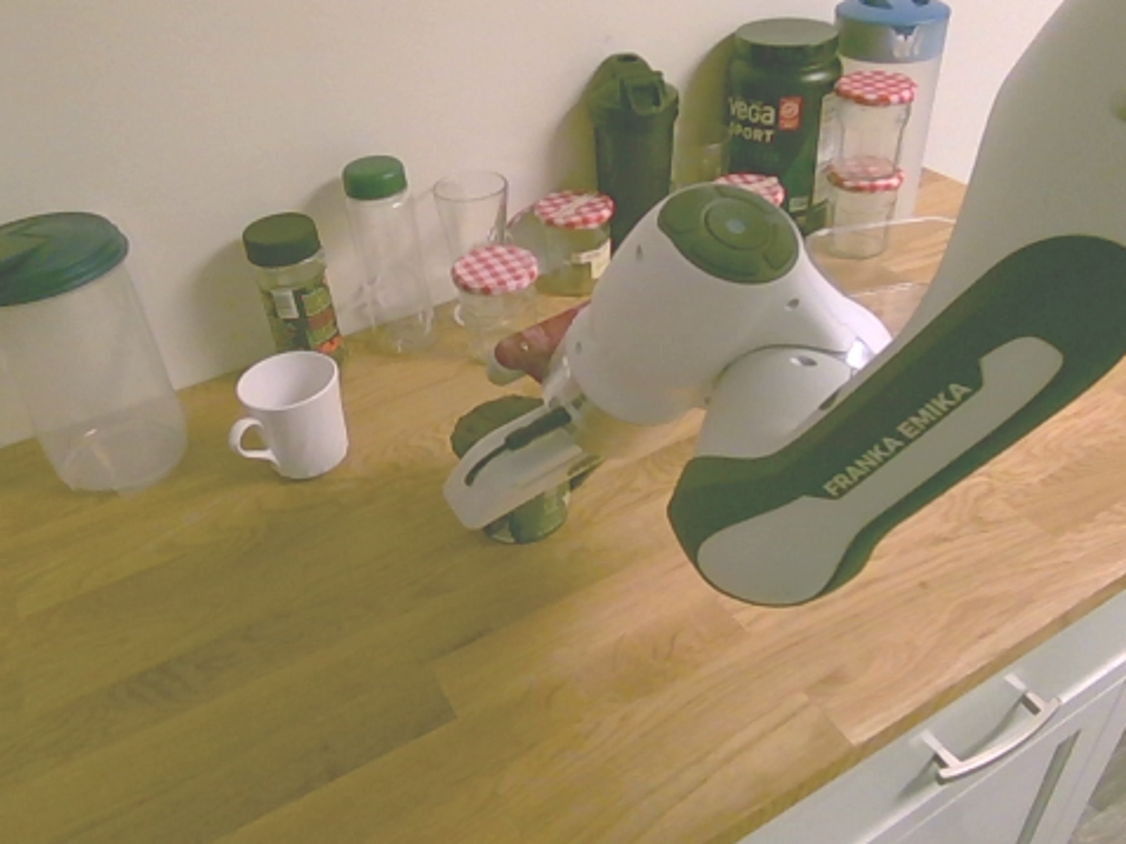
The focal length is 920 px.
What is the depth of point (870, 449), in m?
0.374
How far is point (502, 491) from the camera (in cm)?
55.4
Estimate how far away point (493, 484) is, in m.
0.555
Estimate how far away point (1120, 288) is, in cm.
30.7
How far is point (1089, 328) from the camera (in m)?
0.315
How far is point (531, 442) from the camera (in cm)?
55.3
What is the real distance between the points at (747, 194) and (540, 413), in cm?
18.7
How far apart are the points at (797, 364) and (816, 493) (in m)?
0.093
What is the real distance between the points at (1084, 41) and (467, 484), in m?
0.392
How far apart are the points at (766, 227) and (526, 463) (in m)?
0.198
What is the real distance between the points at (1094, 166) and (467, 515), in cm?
39.6
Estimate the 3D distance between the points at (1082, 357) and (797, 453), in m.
0.115
